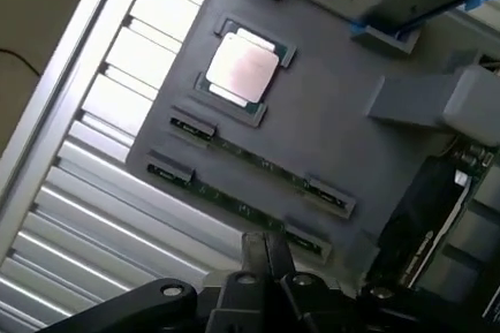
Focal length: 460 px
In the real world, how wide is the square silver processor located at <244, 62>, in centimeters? About 4.2 centimeters
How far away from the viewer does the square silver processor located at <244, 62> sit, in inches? About 12.5 inches
